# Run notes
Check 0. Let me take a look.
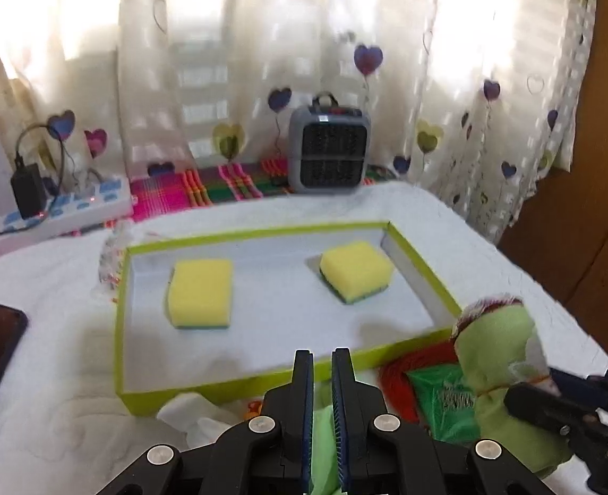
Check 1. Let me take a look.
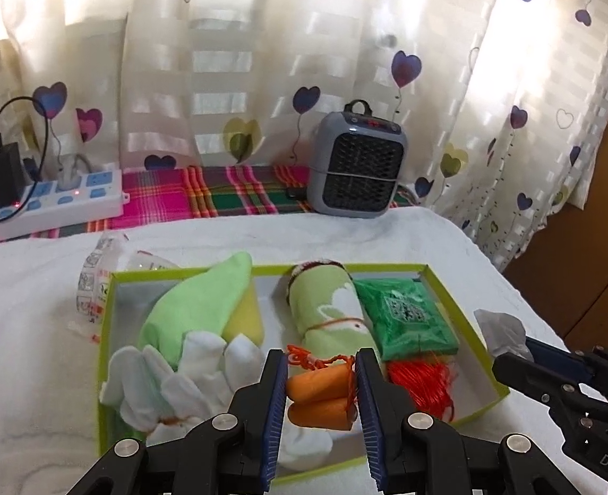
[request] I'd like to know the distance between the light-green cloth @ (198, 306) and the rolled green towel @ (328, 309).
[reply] About 3.3 inches apart.
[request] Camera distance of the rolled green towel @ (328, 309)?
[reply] The camera is 8.3 inches from the rolled green towel @ (328, 309).
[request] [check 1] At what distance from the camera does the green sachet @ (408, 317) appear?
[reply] It's roughly 9.0 inches from the lens.
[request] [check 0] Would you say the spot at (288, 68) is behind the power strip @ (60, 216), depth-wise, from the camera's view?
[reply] yep
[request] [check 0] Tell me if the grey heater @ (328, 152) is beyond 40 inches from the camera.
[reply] nope
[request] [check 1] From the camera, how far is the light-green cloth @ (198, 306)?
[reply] 7.7 inches from the camera.
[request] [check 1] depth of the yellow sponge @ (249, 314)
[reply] 8.2 inches, roughly.
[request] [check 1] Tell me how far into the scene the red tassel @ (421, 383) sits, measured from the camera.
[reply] Its depth is about 6.4 inches.
